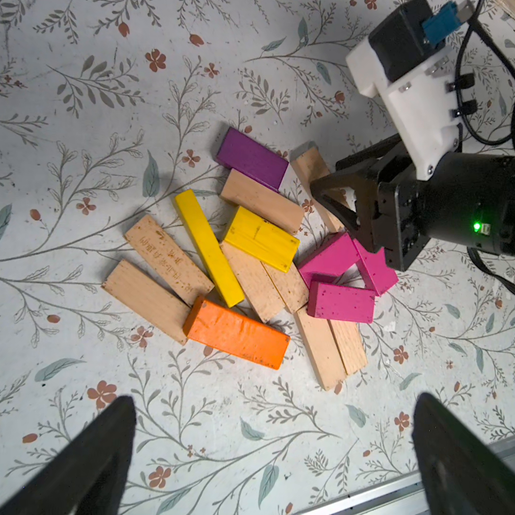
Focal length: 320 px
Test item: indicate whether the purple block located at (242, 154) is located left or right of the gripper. Left
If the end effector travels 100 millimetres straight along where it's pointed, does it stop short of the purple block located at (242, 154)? Yes
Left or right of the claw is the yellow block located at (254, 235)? Left
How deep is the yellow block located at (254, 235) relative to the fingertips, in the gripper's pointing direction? 16.3 centimetres
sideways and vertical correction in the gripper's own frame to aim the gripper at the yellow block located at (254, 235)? Left 1.3 centimetres; down 3.1 centimetres
